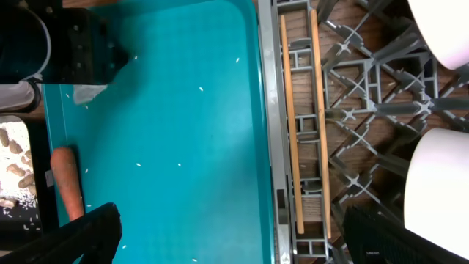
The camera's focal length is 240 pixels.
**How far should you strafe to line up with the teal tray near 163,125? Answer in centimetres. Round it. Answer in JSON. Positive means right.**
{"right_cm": -9}

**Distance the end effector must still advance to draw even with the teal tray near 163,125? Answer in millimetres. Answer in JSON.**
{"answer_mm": 211}

